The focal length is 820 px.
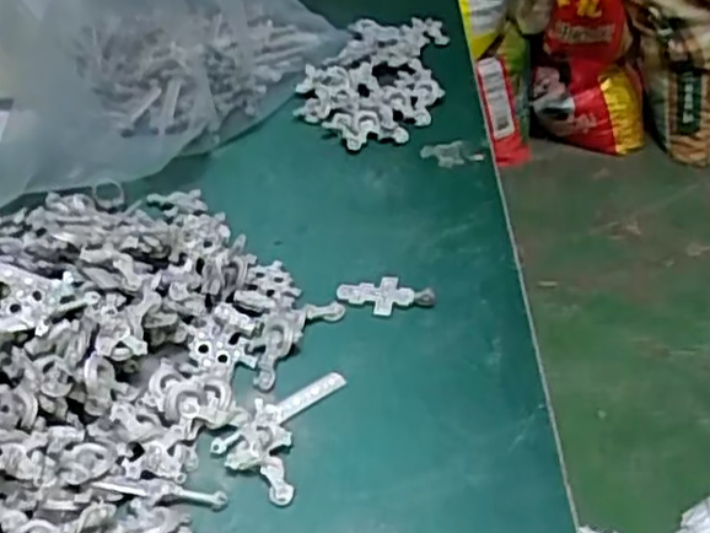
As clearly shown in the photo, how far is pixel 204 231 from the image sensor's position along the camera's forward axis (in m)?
0.516

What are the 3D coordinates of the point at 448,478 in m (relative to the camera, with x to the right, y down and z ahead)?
(0.045, 0.102, 0.389)

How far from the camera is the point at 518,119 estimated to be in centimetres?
205.1

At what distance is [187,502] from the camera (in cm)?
38.7

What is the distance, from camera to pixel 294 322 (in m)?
0.470

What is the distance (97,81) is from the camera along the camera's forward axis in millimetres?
725

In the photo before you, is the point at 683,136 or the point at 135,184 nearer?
the point at 135,184

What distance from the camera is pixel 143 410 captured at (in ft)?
1.362

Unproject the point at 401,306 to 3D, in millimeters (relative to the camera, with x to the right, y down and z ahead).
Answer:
(27, 24, 484)

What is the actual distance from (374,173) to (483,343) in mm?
193

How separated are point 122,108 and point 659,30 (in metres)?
1.594

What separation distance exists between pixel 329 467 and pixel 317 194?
9.46 inches

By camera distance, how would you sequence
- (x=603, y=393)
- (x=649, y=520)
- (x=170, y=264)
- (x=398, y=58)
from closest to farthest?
(x=170, y=264) < (x=398, y=58) < (x=649, y=520) < (x=603, y=393)

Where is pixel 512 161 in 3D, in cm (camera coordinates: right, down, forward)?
(39.9, -26.5, 205.5)

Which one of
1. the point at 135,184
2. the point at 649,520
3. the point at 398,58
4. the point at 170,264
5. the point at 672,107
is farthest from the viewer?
the point at 672,107

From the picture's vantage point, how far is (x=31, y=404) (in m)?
0.413

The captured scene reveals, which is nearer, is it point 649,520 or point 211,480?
point 211,480

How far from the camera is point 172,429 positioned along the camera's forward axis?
405mm

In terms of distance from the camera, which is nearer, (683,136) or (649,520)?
(649,520)

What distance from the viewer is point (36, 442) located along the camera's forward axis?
1.330 ft

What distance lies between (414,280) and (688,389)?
3.512 feet

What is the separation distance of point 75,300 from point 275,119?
0.293 meters

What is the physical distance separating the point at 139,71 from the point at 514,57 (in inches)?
58.32
